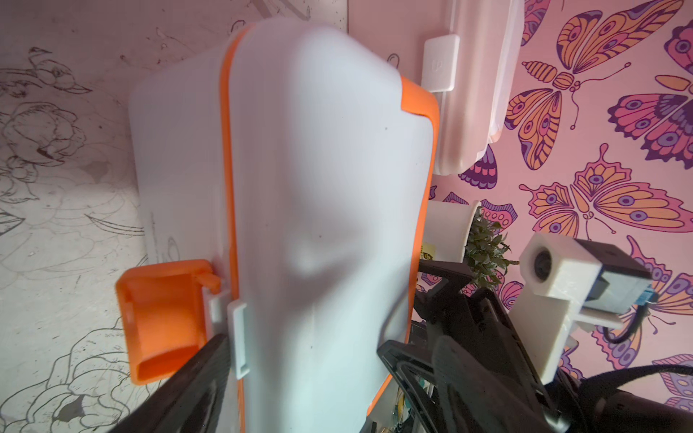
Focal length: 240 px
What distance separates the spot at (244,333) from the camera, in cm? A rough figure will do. approximately 9cm
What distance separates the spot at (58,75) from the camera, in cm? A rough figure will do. approximately 13cm
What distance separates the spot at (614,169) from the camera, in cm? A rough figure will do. approximately 48cm
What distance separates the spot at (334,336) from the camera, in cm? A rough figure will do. approximately 11cm
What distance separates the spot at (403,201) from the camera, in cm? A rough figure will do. approximately 13cm
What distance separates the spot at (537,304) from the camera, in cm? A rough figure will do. approximately 16cm
